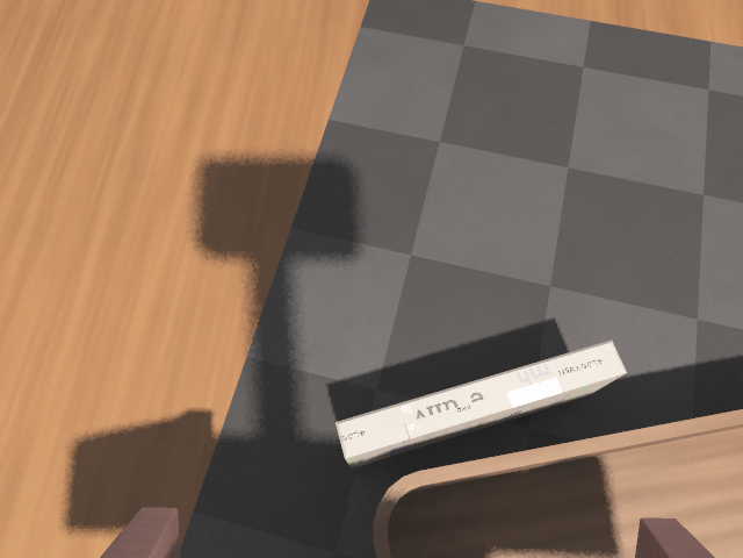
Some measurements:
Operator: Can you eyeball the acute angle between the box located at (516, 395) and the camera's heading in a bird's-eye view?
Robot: 76 degrees
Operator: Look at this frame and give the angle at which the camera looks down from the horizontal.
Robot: 68 degrees
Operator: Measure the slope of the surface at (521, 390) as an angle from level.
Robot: 0 degrees
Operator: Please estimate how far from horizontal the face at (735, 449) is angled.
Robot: 0 degrees
